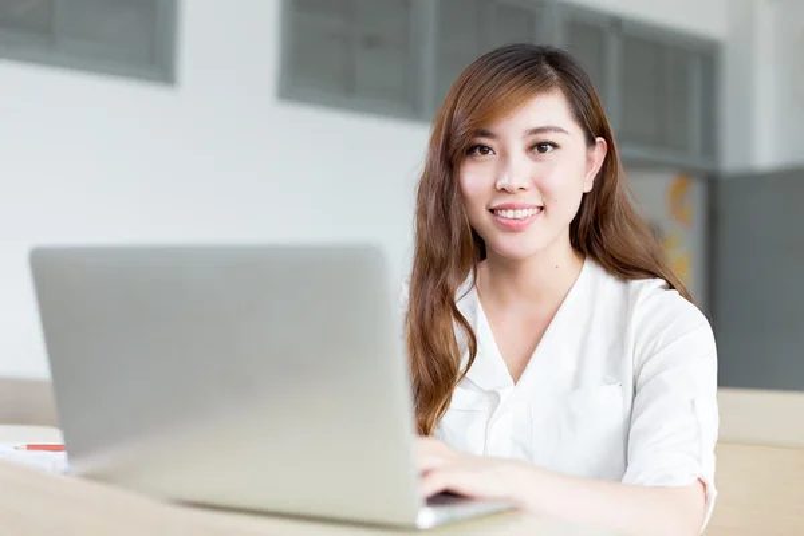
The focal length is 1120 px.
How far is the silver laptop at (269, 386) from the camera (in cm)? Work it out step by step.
Opposite edges: (31, 253), (507, 507)
Actual span parallel to the image plane ≈ 41.1 cm
Span in pixels = √((507 - 31)² + (507 - 253)²) = 540 px
Distance from the camera = focal length × actual span / span in pixels = 1120 × 41.1 / 540 = 85.2 cm
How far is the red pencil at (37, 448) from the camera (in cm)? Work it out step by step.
Opposite edges: (15, 447), (65, 448)
Actual span parallel to the image plane ≈ 6.0 cm
Span in pixels = √((65 - 15)² + (448 - 447)²) = 50 px
Distance from the camera = focal length × actual span / span in pixels = 1120 × 6.0 / 50 = 134.4 cm
